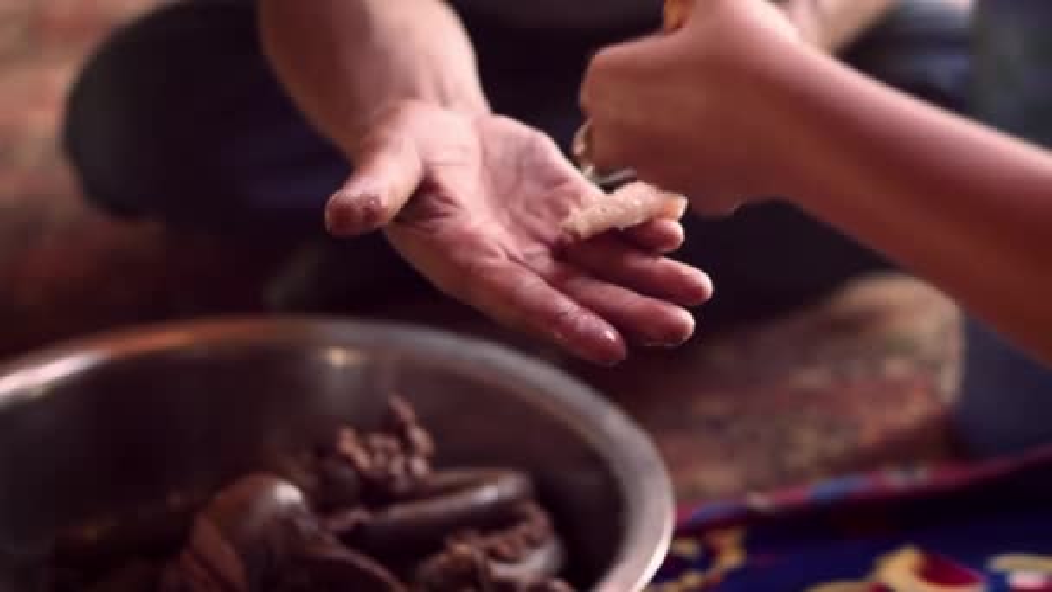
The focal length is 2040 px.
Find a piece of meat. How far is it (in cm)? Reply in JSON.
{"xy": [623, 210], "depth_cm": 80.8}
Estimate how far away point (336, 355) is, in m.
1.028
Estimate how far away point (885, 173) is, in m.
0.681
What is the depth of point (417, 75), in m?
0.947
